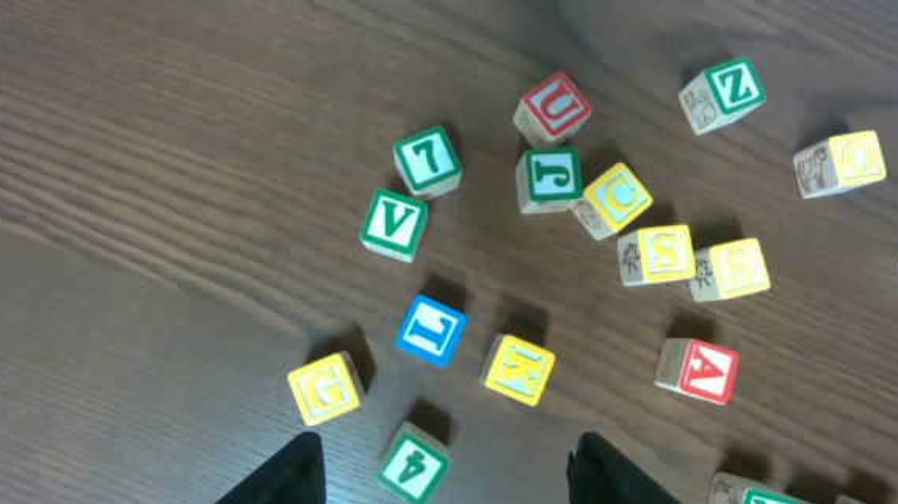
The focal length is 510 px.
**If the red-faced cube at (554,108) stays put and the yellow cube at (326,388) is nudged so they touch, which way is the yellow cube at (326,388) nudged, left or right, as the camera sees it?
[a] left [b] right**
[b] right

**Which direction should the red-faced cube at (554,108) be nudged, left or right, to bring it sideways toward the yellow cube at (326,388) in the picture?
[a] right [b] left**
[b] left

